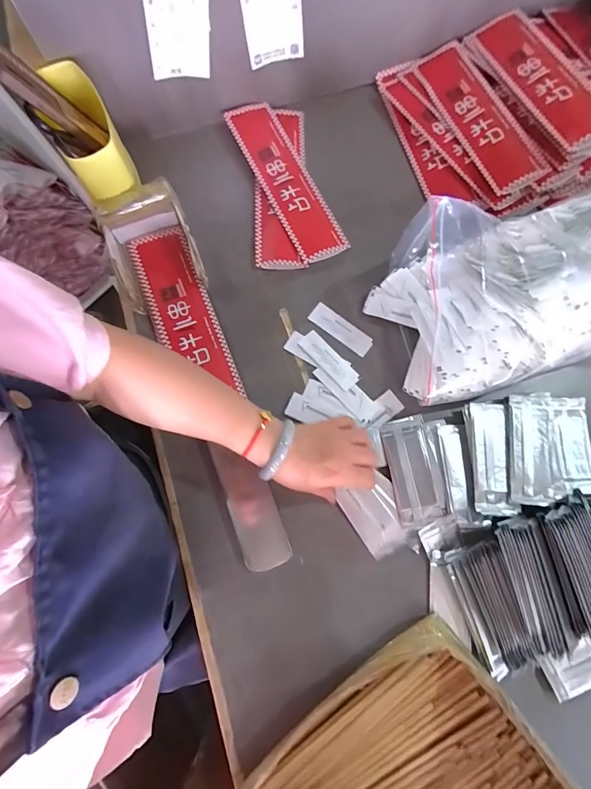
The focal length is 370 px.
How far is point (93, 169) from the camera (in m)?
0.441
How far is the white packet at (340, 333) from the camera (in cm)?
50.9
